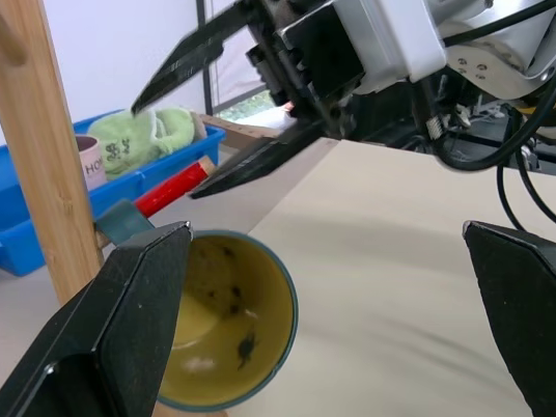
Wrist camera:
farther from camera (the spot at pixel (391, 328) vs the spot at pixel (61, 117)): the spot at pixel (391, 328)
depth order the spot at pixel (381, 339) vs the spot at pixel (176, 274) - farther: the spot at pixel (381, 339)
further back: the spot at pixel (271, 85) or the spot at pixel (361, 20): the spot at pixel (271, 85)
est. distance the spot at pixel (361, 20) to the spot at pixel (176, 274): 12.4 centimetres
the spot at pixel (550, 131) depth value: 26.8 centimetres
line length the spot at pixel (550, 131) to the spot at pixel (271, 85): 20.0 centimetres
